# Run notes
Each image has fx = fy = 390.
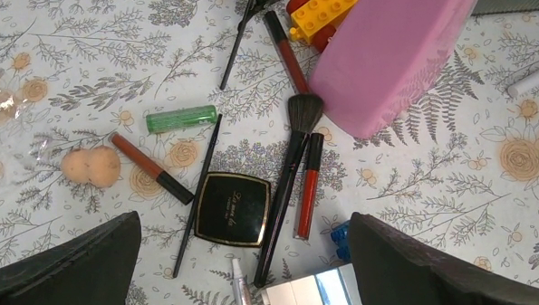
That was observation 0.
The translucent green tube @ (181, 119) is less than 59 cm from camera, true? yes
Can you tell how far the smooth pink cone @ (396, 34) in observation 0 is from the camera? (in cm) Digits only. 28.5
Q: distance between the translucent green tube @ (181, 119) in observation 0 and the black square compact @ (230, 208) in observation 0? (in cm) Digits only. 10.1
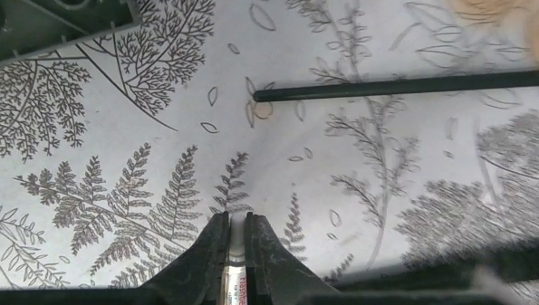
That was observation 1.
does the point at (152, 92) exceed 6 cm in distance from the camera yes
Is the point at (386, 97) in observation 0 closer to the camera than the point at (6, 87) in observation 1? no
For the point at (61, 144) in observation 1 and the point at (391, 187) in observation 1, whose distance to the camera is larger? point at (391, 187) in observation 1
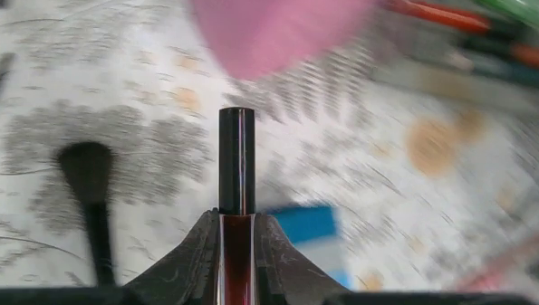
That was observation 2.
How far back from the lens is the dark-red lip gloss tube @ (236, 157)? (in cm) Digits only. 13.8
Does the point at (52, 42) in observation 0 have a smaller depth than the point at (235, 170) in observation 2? no
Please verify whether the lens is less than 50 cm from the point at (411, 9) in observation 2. yes
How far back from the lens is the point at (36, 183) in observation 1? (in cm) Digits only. 14.8
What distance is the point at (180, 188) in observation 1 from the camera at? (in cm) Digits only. 15.6
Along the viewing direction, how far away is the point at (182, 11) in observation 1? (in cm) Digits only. 13.2
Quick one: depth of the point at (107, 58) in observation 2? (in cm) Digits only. 26.0
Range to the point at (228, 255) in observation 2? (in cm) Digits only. 12.4
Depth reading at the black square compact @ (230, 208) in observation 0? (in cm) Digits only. 35.1
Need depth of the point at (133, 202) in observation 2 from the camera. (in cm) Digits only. 25.1
